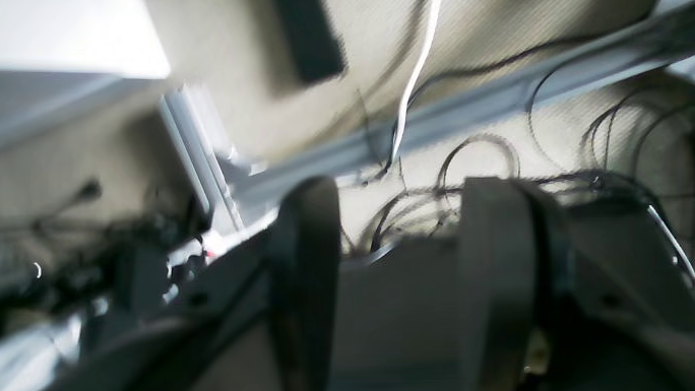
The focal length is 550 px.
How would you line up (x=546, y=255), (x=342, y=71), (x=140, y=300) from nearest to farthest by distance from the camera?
(x=546, y=255)
(x=140, y=300)
(x=342, y=71)

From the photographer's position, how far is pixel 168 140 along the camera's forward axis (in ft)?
3.563

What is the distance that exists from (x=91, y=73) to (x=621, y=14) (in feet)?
2.648

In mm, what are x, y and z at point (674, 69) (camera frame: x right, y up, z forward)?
(444, 172, 720)

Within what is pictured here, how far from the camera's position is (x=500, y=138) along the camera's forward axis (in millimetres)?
851

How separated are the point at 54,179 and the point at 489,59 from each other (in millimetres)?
915

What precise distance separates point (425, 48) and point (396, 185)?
22.4 cm

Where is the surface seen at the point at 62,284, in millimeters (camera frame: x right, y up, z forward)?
(-588, -191, 1215)

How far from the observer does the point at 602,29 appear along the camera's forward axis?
0.772 m

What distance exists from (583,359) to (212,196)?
0.962 m

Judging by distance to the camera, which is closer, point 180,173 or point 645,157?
point 645,157

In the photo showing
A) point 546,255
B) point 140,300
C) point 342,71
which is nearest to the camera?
point 546,255

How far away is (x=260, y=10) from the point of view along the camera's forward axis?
975mm

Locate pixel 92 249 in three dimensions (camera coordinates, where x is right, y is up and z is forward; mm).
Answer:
(-528, -118, 1223)

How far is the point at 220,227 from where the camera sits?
1.001 m

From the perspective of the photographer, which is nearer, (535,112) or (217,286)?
(217,286)

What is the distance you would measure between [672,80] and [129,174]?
0.968 meters

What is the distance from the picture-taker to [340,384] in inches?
18.04

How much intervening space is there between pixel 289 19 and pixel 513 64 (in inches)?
14.72

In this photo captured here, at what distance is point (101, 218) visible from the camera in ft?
3.916

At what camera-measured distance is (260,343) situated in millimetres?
89

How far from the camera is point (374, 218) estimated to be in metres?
0.968
